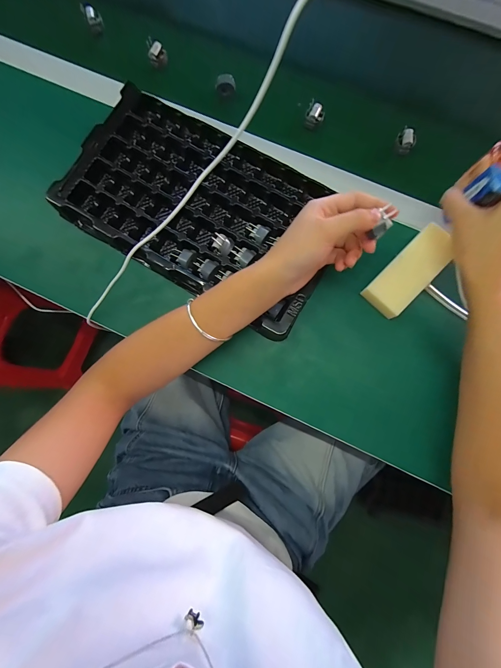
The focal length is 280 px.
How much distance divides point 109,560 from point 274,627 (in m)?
0.135

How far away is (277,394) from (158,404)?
0.243 m

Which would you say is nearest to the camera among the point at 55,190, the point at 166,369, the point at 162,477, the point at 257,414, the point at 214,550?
the point at 214,550

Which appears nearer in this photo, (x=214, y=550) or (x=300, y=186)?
(x=214, y=550)

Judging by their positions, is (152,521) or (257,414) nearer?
(152,521)

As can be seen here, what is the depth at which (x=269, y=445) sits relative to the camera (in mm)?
522

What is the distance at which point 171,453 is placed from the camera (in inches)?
18.05

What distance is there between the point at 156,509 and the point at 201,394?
256 millimetres

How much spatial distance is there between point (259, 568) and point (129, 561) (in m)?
0.114

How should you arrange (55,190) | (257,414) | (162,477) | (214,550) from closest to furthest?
(214,550) → (55,190) → (162,477) → (257,414)

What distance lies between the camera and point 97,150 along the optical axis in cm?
37.7

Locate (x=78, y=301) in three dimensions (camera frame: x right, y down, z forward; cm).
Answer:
(-25.8, -4.9, 42.3)

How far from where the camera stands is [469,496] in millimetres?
279

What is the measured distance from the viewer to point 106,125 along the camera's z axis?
14.89 inches

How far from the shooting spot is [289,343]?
1.208ft

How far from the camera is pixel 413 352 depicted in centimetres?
34.3

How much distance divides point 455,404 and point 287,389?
0.192m

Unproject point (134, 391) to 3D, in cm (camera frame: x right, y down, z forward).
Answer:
(-12.8, 6.4, 30.9)

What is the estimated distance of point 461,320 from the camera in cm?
33.0

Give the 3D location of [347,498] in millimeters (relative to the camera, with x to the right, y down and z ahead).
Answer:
(171, 291, 498)

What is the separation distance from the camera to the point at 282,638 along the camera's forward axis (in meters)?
0.204

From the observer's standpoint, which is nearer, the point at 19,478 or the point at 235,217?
the point at 19,478

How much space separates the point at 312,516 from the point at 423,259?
1.399 feet
